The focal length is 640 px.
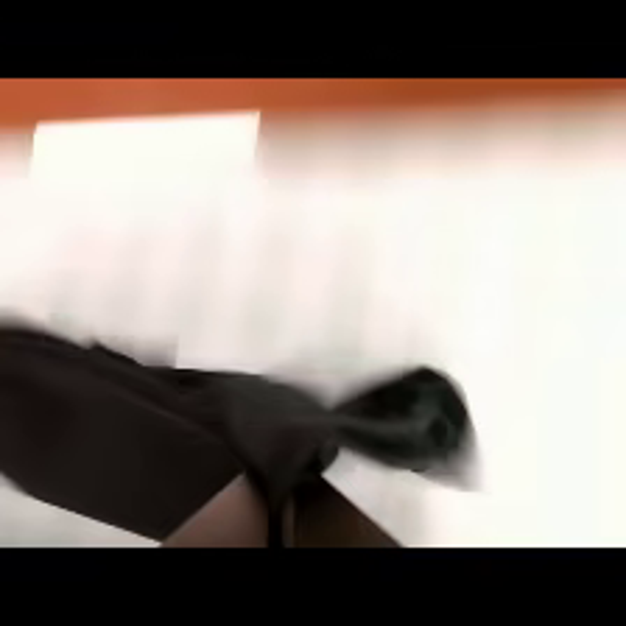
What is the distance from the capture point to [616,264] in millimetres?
520

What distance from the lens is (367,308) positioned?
56.0cm

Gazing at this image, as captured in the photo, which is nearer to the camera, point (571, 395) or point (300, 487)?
point (300, 487)

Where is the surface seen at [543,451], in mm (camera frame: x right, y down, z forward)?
(212, 81, 500)

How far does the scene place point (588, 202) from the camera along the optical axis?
1.776ft

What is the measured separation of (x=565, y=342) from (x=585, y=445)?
83mm

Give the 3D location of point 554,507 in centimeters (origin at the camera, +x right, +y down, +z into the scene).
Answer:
(21.7, 12.2, 49.2)

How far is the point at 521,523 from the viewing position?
493 mm

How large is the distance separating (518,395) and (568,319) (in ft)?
0.242

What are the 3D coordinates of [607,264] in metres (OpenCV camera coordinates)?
(0.273, -0.068, 0.522)

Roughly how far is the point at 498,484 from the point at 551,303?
0.155 meters

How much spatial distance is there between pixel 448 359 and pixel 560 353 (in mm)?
86

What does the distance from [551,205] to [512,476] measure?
23.3 cm

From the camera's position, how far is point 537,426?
505 mm

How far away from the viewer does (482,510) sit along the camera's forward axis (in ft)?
1.647

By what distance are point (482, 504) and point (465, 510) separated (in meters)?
0.014

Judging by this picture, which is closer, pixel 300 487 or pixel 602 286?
pixel 300 487

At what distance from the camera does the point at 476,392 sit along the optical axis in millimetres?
522

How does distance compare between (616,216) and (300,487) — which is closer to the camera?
(300,487)

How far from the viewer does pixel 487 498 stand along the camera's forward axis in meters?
0.503

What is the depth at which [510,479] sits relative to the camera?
0.502 m
